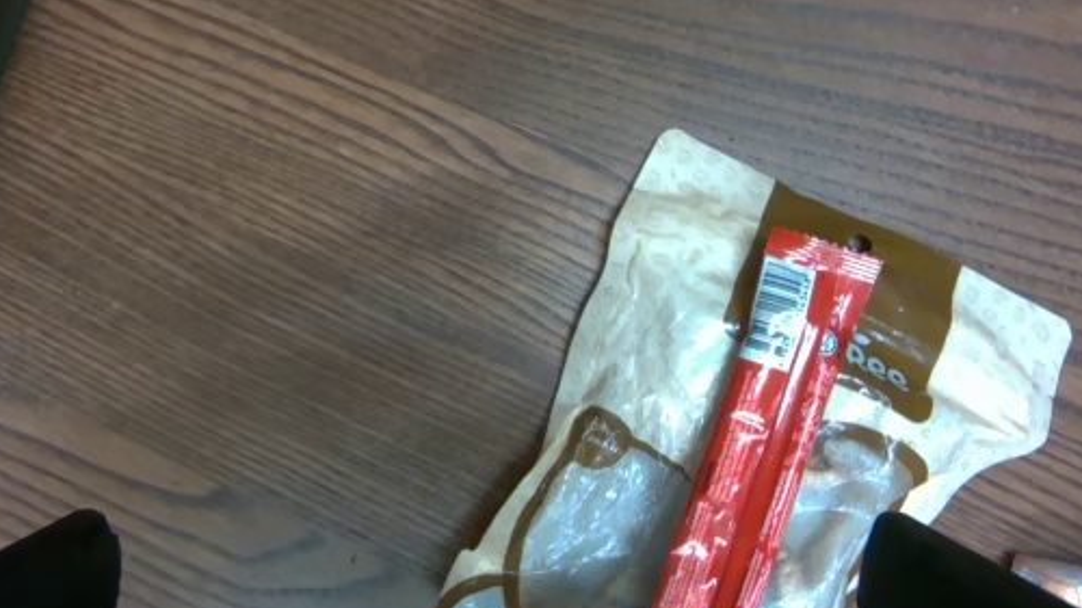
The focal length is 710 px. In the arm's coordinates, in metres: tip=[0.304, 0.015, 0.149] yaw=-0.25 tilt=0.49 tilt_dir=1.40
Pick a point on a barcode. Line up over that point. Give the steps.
Barcode: at (788, 280)
Where the gripper would land: (495, 413)
Offset right in the image: about 0.089 m
Offset up in the image: about 0.047 m
Image right, in the arm's axes = (cos(yaw), sin(yaw)) = (cos(-0.25), sin(-0.25)) = (0.969, -0.247)
Image up, in the arm's axes = (-sin(yaw), cos(yaw)) = (0.247, 0.969)
Move = offset right * image right + offset up * image up = 0.089 * (0.969, -0.247) + 0.047 * (0.247, 0.969) = (0.098, 0.024) m
New position = tip + move = (0.304, 0.015) + (0.098, 0.024) = (0.402, 0.039) m
Length of the move = sqrt(0.098^2 + 0.024^2) = 0.101 m
Lined up before moving (within 0.02 m)? 0.101 >= 0.02, so no
